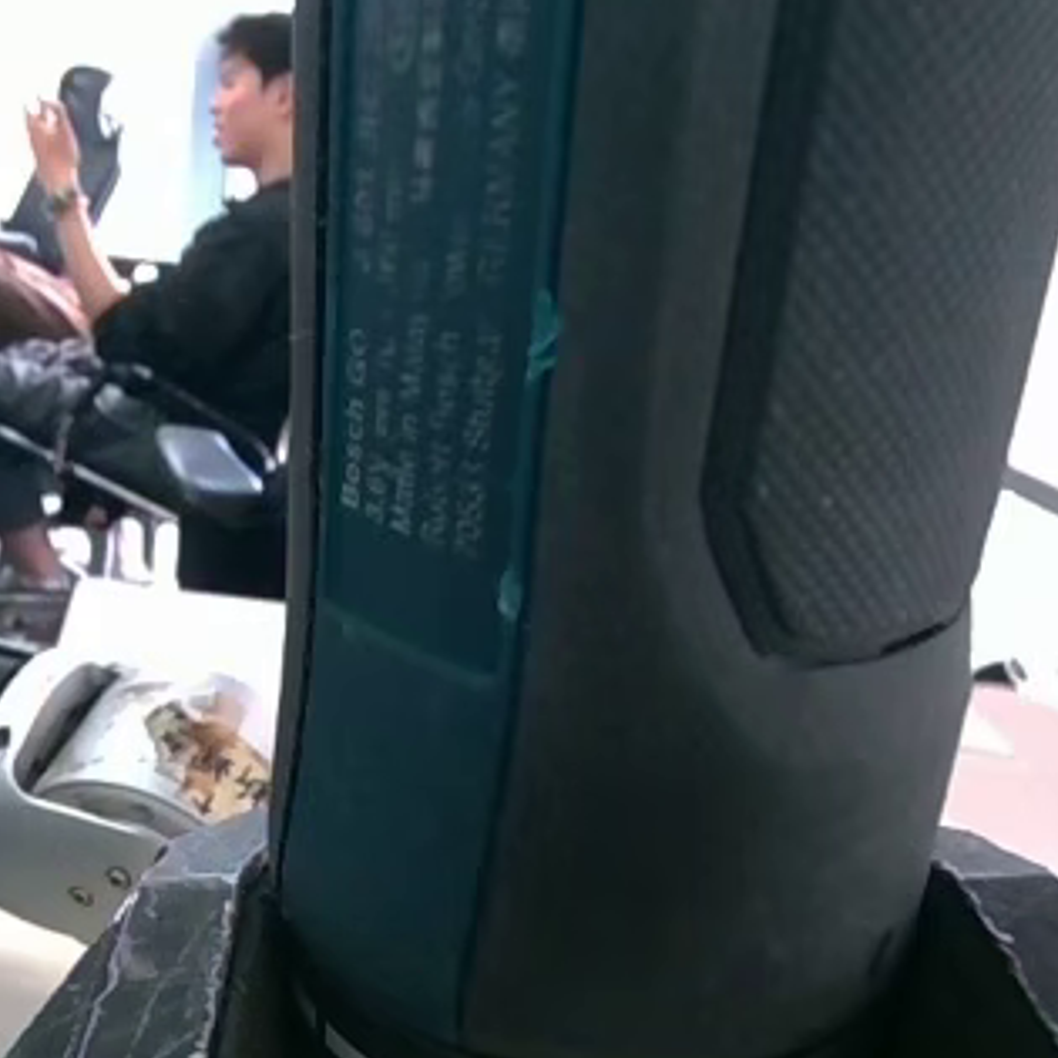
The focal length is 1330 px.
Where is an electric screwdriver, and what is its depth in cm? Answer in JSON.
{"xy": [683, 186], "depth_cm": 5.4}
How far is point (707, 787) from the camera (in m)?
0.062
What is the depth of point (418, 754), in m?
0.065
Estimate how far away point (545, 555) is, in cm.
5.9
